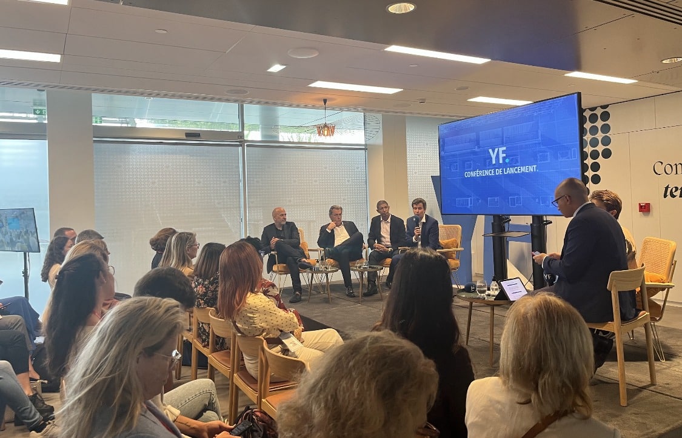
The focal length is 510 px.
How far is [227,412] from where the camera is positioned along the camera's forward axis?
3514 mm

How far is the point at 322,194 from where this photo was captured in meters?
9.12

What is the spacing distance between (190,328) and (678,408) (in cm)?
361

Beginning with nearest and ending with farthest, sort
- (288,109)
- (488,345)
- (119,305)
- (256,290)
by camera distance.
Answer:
1. (119,305)
2. (256,290)
3. (488,345)
4. (288,109)

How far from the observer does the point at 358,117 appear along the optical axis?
930 centimetres

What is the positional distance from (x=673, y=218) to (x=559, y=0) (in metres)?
5.21

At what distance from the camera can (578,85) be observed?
662 cm

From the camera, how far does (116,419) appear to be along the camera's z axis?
1283mm

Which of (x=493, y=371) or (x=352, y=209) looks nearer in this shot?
(x=493, y=371)

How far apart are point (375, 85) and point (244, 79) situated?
5.31 feet

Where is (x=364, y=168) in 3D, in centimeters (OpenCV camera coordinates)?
(43, -95, 953)

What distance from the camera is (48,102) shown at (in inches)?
263

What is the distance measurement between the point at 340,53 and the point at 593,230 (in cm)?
281

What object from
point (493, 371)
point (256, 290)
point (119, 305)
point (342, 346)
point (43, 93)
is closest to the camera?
point (342, 346)

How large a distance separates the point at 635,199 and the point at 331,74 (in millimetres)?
4956

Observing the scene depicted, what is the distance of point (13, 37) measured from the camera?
13.7 ft

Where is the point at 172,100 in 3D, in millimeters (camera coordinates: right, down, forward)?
(-2525, -1771, 7688)

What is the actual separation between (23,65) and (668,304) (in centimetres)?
822

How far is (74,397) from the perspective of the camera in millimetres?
1285

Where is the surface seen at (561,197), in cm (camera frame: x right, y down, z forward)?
(162, -16, 377)

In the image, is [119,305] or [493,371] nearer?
[119,305]

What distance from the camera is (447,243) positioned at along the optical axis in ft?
25.0

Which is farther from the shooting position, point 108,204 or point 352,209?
point 352,209
